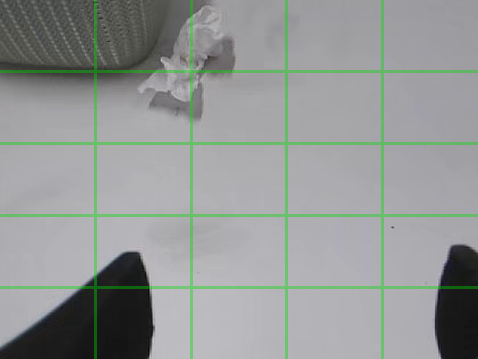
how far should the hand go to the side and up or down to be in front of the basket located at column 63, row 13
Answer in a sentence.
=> To center the basket located at column 63, row 13 on the tool axis, the gripper moves 6.3 in to the left and 0.6 in up.
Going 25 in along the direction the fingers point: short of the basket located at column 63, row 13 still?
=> no
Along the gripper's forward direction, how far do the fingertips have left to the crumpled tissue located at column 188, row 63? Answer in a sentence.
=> Counting only the direction the gripper points, the crumpled tissue located at column 188, row 63 is ahead of the jaw tips by 13.9 in.
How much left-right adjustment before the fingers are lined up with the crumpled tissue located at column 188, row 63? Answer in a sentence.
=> The side-to-side move that centers the gripper on the crumpled tissue located at column 188, row 63 is 3.2 in to the left.
